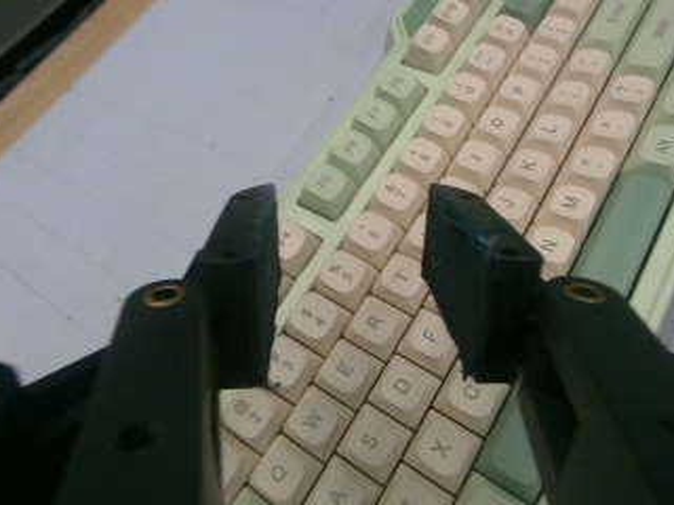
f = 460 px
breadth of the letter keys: 0.6 in
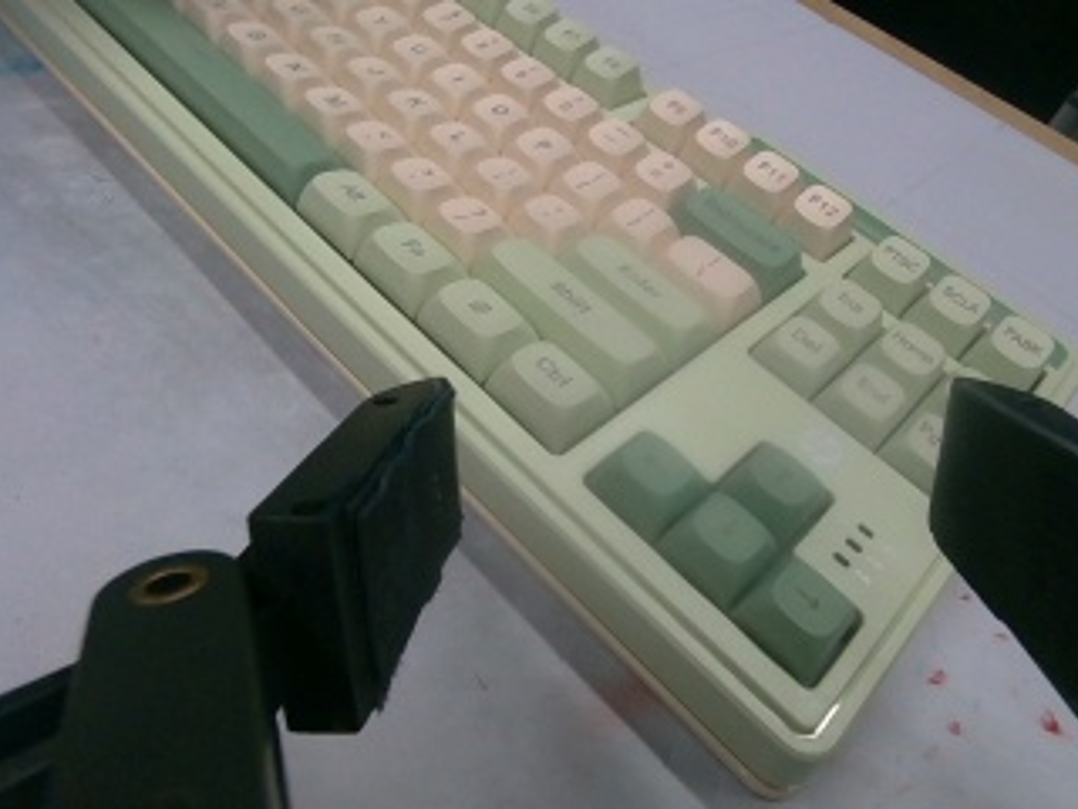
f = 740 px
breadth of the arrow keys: 0.6 in
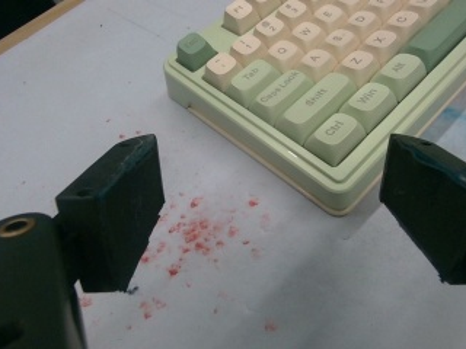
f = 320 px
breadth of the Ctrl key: 0.9 in
